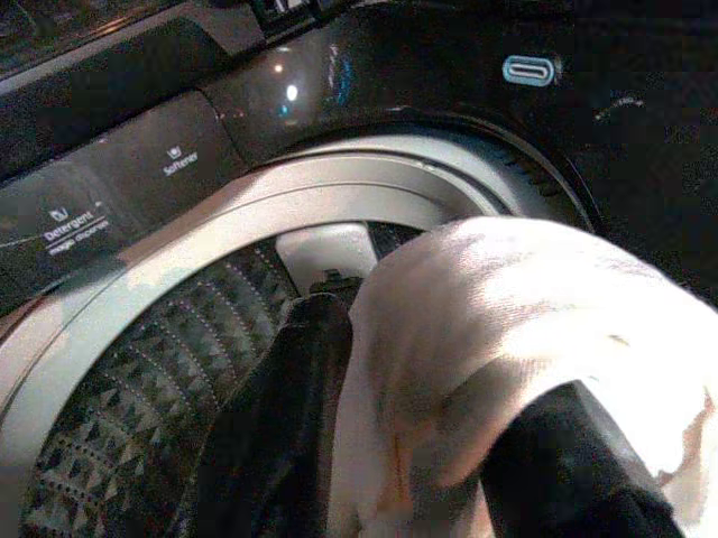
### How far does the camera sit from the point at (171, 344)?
Close to 50cm.

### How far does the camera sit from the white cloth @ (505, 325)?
Close to 6cm.

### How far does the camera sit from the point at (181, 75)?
Close to 29cm.

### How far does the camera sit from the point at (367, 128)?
Close to 37cm.

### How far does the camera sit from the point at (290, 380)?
Close to 7cm.

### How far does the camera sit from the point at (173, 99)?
Close to 29cm.

